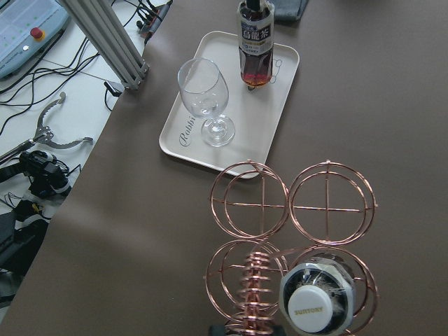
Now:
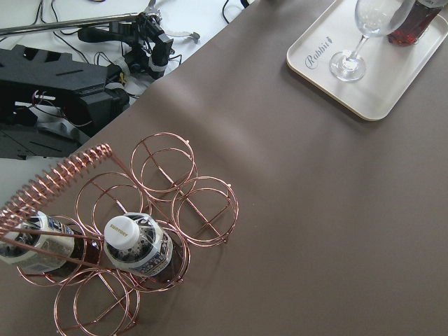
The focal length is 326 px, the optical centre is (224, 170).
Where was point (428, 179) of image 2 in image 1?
[318, 214]
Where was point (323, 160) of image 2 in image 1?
[221, 232]
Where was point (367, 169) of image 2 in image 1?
[262, 225]
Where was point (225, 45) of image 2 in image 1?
[105, 151]
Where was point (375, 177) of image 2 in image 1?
[271, 230]
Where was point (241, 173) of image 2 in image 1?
[154, 273]
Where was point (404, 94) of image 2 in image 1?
[275, 138]
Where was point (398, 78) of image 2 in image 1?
[266, 124]
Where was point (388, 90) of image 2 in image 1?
[260, 139]
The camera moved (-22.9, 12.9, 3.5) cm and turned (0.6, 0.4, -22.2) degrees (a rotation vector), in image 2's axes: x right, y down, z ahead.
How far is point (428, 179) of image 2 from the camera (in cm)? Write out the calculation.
Same point in image 1: (318, 214)
Lens distortion: small
Without the rotation = (318, 214) rotated by (-0.6, -0.4, 22.2) degrees = (292, 249)
Shift in x = 292 − 428 = -136 px
Pixels from centre = 292 − 224 = 68 px
Depth = (focal length × move right − pixels from centre × move ahead) / shift = (326 × (-22.9) − 68 × 3.5) / (-136) = (-7465.4 − 238) / (-136) = -7703.4 / (-136) = 56.6 cm
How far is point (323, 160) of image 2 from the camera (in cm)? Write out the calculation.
Same point in image 1: (221, 232)
Lens distortion: small
Without the rotation = (221, 232) rotated by (-0.6, -0.4, 22.2) degrees = (195, 229)
Shift in x = 195 − 323 = -128 px
Pixels from centre = 195 − 224 = -29 px
Depth = (focal length × move right − pixels from centre × move ahead) / shift = (326 × (-22.9) − (-29) × 3.5) / (-128) = (-7465.4 − (-101.5)) / (-128) = -7363.9 / (-128) = 57.5 cm
